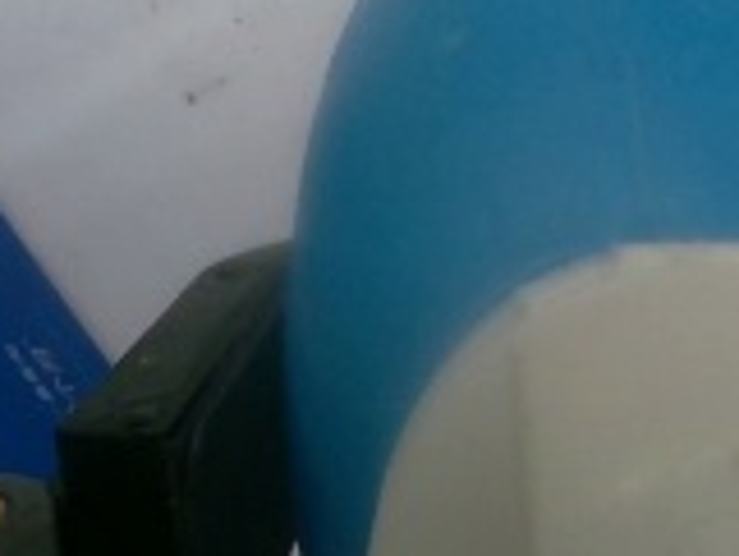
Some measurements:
Given point (98, 20) and point (240, 392), return the one farther from the camera.
=> point (98, 20)
farther from camera: point (218, 39) or point (259, 305)?
=> point (218, 39)
Give an estimate of the distance between point (144, 553) and point (268, 232). Answer in inches. Roughly is fine. Just the number.
=> 7
I want to know how far point (144, 553) is from the camera. Answer in inches. Roughly is fine. Just the number.
=> 3
How far off is point (268, 232) from whoever took this picture (inches)? Roughly is fine. Just the number.
=> 9
Point (195, 52) is how far from the camera (inches)? Roughly is fine. Just the number.
=> 9
